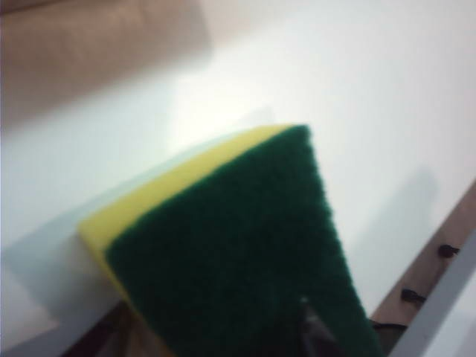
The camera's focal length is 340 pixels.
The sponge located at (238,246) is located 2.1cm from the end effector's fingertips.
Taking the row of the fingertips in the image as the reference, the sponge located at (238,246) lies above it.
